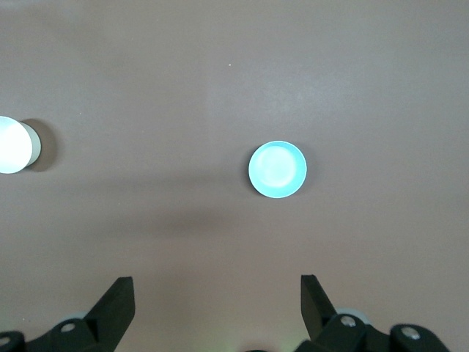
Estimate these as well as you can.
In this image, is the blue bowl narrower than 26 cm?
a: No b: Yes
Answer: b
